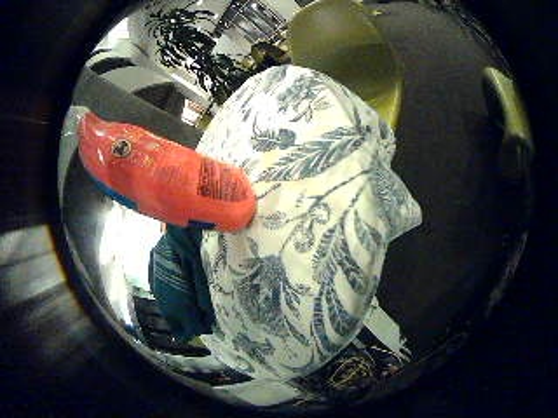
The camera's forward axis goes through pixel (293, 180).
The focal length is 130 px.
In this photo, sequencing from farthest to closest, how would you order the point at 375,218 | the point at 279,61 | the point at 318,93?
the point at 279,61 → the point at 318,93 → the point at 375,218

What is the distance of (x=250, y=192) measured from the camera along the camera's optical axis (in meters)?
0.13

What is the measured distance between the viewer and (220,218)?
92mm

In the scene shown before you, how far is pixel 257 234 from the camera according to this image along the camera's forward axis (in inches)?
4.50

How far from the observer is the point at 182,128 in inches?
52.91

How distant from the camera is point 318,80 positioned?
136mm

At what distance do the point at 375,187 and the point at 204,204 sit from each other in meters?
0.12

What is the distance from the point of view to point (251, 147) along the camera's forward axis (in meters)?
0.17

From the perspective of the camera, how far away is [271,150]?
14.3 cm

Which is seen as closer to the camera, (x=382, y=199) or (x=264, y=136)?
(x=382, y=199)

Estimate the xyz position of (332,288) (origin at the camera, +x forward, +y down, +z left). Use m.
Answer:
(0.062, 0.068, -0.021)

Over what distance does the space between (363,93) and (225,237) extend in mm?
637

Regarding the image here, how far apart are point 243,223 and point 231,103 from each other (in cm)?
46.6

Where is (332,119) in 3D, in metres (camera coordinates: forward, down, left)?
(0.106, -0.048, -0.030)

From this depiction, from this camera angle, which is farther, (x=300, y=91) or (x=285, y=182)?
(x=300, y=91)

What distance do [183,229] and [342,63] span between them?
72.8 centimetres

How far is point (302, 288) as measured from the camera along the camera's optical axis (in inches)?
2.82

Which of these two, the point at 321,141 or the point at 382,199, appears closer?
the point at 382,199

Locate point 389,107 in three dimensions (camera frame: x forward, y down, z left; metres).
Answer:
(0.367, -0.240, -0.326)

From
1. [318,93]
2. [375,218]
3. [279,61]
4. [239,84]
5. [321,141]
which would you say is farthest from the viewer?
[279,61]

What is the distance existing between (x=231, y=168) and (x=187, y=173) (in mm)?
58

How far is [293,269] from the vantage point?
0.265 feet

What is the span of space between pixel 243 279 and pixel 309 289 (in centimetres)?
8.1
